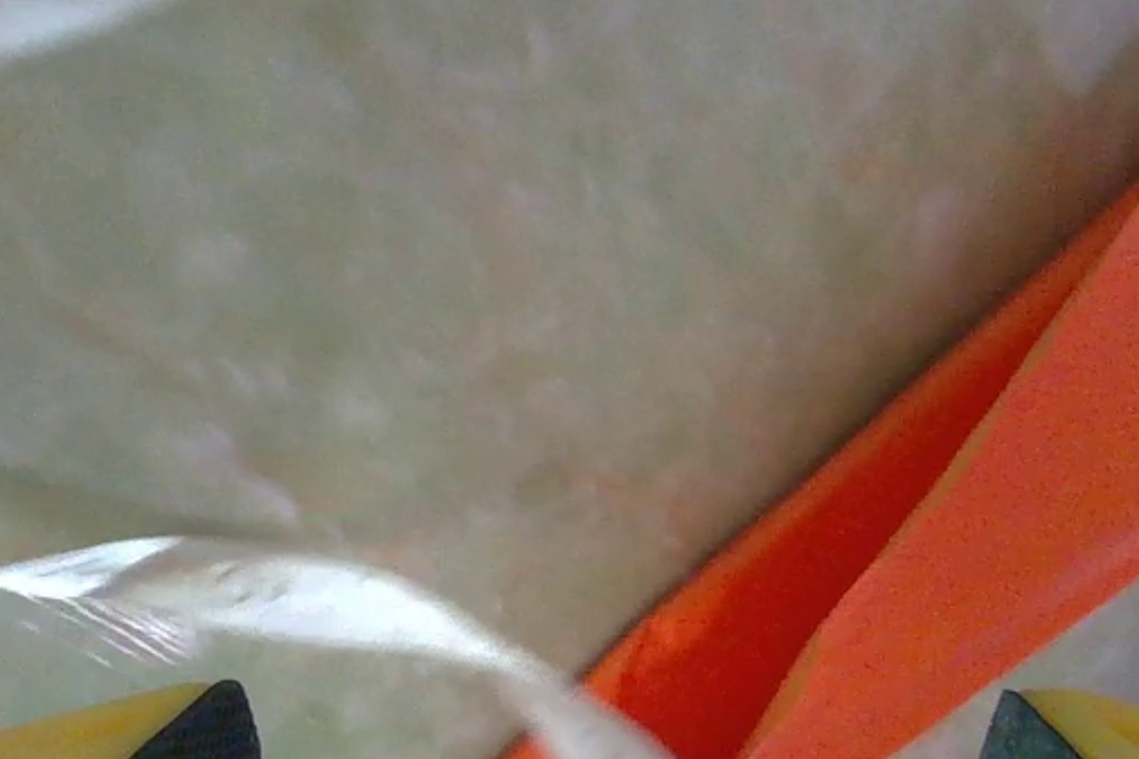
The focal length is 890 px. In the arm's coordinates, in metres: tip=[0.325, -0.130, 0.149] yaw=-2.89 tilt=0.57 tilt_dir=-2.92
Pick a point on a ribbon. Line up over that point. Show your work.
Ribbon: pixel (341, 593)
Spot straight below the gripper: (298, 274)
Gap right in the picture ≈ -0.004 m
Gap up in the picture ≈ -0.093 m
Picture right, in the arm's axes = (cos(yaw), sin(yaw)) = (cos(-2.89), sin(-2.89)) = (-0.969, -0.249)
Picture up, in the arm's axes = (-sin(yaw), cos(yaw)) = (0.249, -0.969)
Move = gap right × picture right + gap up × picture up = -0.004 × (-0.969, -0.249) + (-0.093) × (0.249, -0.969) = (-0.019, 0.091) m
New position = tip + move = (0.325, -0.130) + (-0.019, 0.091) = (0.306, -0.039) m
Length of the move = √((-0.019)² + 0.091²) = 0.093 m
Lined up before moving (within 0.02 m)? 0.093 ≥ 0.02, so no
